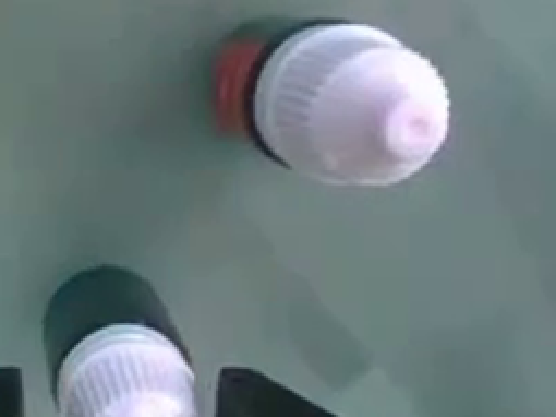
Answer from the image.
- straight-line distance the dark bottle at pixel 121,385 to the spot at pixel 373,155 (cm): 3.7
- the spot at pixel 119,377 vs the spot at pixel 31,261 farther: spot at pixel 31,261
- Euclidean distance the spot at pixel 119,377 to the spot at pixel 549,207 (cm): 8.1
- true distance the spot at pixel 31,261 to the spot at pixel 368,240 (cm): 5.2
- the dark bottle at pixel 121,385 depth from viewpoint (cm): 10.0
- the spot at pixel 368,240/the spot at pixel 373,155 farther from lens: spot at pixel 368,240
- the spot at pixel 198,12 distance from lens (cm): 13.0
